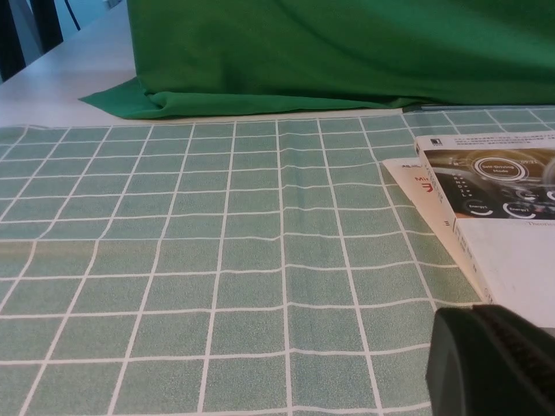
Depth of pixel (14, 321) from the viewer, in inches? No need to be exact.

About 13 in from the camera.

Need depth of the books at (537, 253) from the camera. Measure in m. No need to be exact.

Its depth is about 0.31 m.

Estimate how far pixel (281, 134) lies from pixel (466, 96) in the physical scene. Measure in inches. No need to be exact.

It's about 9 in.

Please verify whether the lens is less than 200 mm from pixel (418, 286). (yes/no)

No

